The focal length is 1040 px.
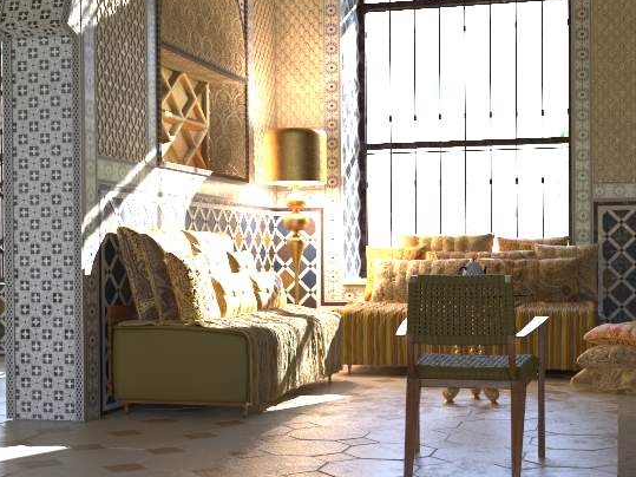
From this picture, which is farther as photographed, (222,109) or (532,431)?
(222,109)

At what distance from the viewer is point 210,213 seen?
439 inches

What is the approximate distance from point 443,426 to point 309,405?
5.34ft

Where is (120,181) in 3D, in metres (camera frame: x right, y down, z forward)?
(-1.71, -0.49, 9.17)

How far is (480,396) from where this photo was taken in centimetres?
974

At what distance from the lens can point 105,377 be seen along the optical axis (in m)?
8.84

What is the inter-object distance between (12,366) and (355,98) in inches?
261

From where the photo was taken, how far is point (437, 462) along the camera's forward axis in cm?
661

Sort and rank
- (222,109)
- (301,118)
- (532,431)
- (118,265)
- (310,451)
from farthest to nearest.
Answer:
(301,118)
(222,109)
(118,265)
(532,431)
(310,451)

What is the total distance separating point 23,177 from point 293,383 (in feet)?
9.61

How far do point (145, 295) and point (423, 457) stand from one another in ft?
10.6

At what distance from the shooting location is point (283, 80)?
13.3 m

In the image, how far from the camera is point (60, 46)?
8.53 m

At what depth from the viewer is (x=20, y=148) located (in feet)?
28.3

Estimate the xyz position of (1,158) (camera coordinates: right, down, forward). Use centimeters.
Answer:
(-450, -113, 1507)

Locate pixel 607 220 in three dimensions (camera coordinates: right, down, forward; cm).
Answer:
(338, -21, 1214)

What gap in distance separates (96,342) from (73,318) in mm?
343

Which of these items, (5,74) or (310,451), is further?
(5,74)

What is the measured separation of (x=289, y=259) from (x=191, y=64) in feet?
10.6

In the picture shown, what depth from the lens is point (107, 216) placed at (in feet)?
29.3

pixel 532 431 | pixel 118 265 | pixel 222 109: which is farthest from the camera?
pixel 222 109

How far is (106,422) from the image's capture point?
8.42 m
